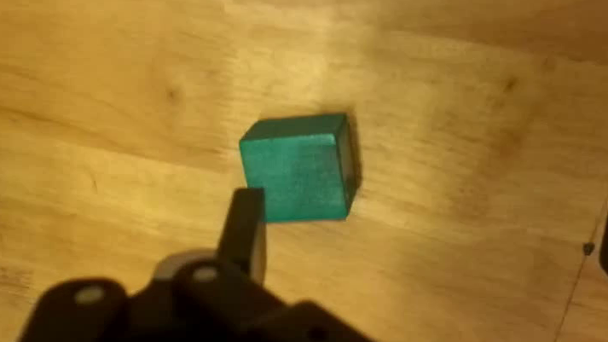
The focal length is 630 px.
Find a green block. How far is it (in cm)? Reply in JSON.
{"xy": [302, 169], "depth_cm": 24.6}
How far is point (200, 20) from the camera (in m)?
0.268
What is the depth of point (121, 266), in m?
0.324
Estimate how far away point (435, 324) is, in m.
0.301
